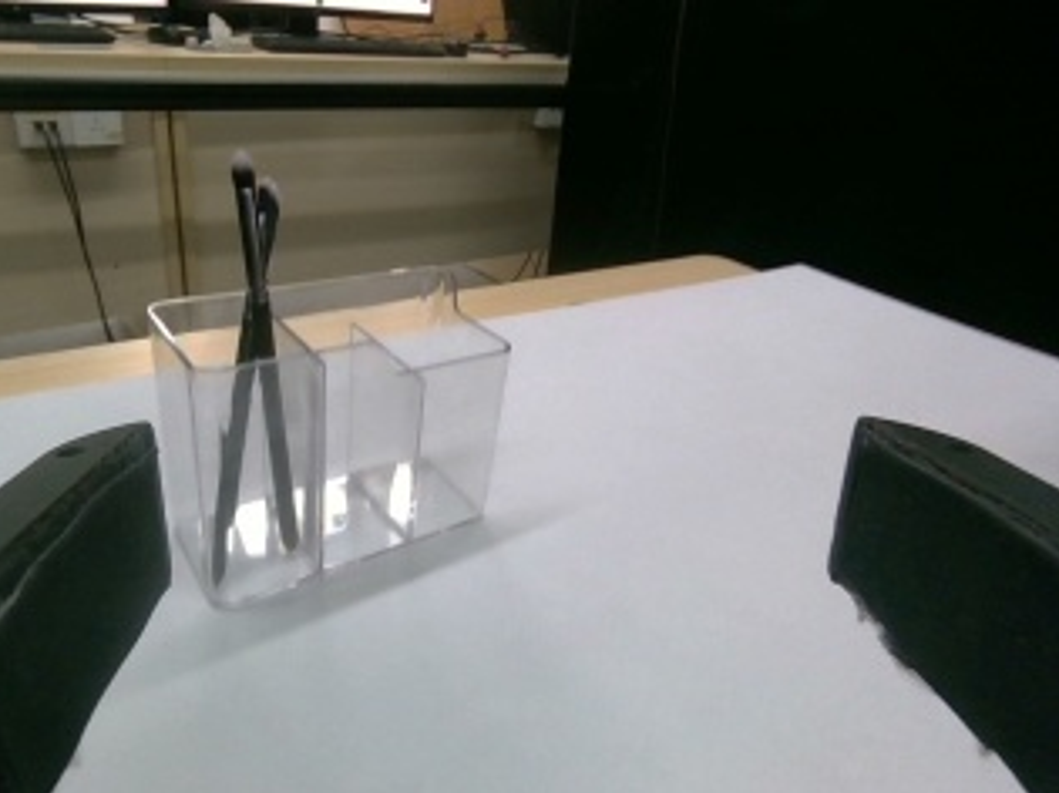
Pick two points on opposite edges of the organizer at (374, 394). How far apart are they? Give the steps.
Actual size ≈ 11.3 cm
Opposite edges: (320, 284), (355, 561)
Size in the image = sqrt((355 - 320)^2 + (561 - 284)^2) = 279 px
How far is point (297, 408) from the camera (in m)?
0.244
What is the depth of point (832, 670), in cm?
27.0
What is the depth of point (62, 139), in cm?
126.0
